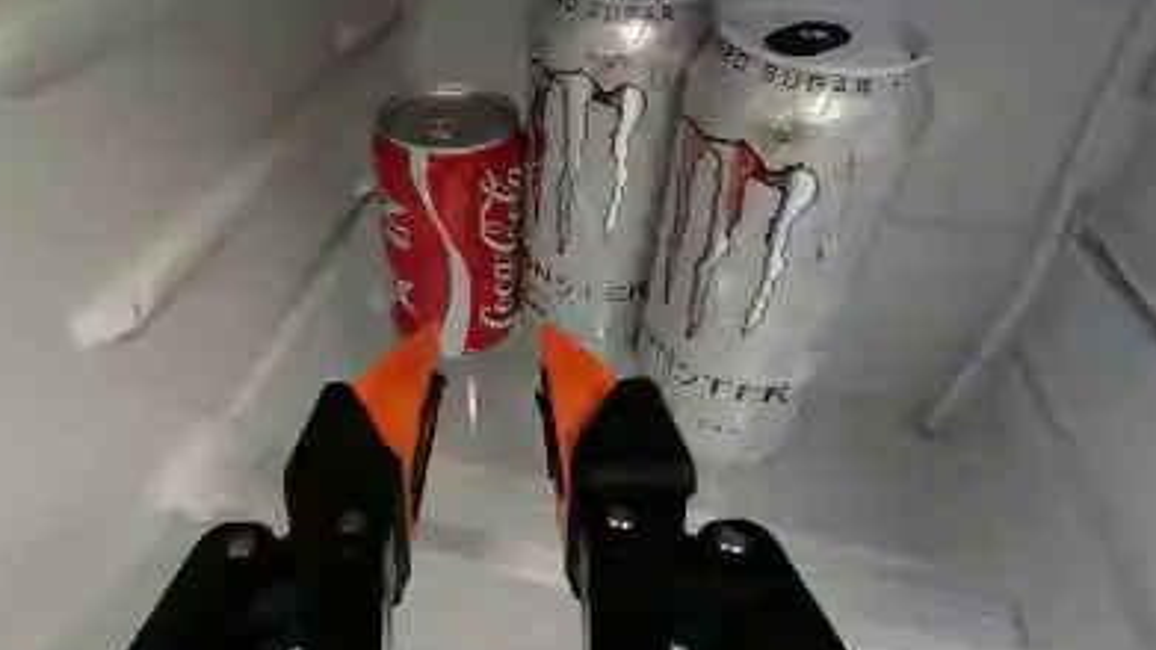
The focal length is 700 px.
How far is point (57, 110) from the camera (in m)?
0.185
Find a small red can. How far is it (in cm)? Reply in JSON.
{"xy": [453, 220], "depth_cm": 25.7}
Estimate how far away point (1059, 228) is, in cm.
37.9
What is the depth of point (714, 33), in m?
0.206
